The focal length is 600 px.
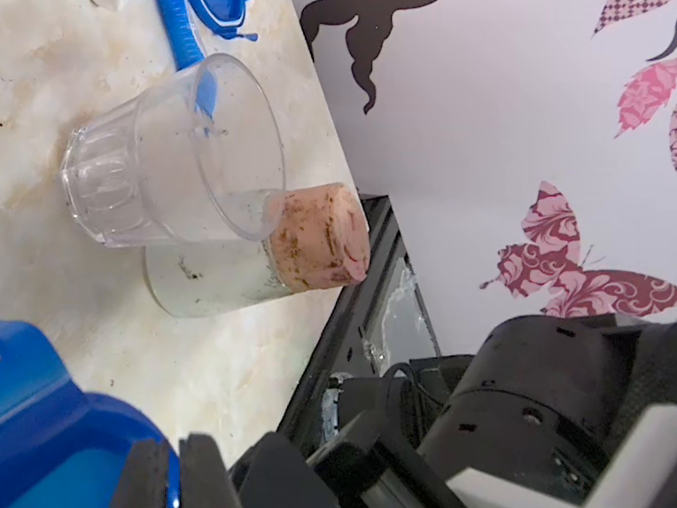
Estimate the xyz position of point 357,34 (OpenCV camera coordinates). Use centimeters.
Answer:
(2.1, -24.2, 70.3)

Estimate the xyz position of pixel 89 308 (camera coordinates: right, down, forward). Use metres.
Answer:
(-0.125, 0.028, 0.289)

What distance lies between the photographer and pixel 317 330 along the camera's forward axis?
0.54 meters

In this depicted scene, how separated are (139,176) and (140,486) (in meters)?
0.19

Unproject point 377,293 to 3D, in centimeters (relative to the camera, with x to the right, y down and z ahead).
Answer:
(3.3, 3.4, 67.0)

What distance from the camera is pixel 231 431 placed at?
39.8 centimetres

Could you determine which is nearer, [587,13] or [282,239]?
[282,239]

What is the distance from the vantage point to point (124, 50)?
0.34 meters

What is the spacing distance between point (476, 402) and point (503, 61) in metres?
0.53

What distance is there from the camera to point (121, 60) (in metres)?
0.34

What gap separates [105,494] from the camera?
0.352 feet

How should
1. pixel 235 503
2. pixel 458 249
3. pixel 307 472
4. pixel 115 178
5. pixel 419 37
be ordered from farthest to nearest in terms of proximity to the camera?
pixel 458 249 > pixel 419 37 > pixel 115 178 > pixel 307 472 > pixel 235 503

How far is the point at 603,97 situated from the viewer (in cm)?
68.3

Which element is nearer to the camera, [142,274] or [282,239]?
[282,239]

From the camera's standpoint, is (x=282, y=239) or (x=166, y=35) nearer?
(x=282, y=239)

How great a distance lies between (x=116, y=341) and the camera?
1.005 feet

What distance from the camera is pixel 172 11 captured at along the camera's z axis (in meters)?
0.38

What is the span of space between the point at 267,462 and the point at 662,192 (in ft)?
2.17

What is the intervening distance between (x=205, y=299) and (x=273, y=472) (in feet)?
0.61

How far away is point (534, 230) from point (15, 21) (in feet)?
2.07

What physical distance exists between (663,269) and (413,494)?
0.66 m

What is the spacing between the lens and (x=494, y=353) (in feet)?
0.83

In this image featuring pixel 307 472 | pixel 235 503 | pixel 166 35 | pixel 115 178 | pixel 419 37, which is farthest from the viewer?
pixel 419 37
